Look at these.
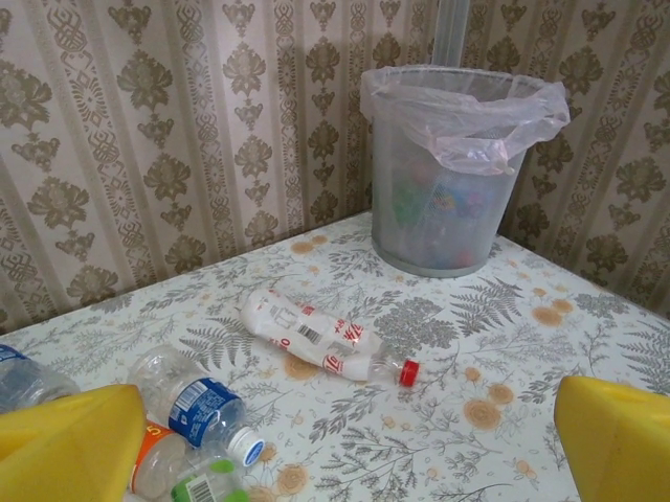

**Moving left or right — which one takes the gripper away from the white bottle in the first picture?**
right

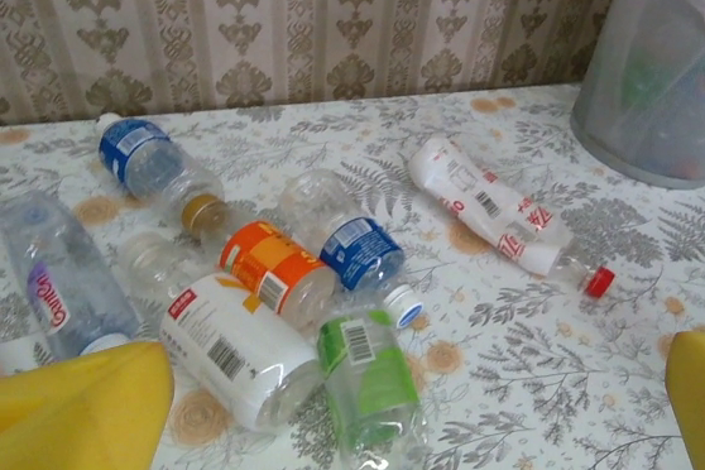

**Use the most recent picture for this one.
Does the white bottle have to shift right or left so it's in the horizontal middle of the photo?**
right

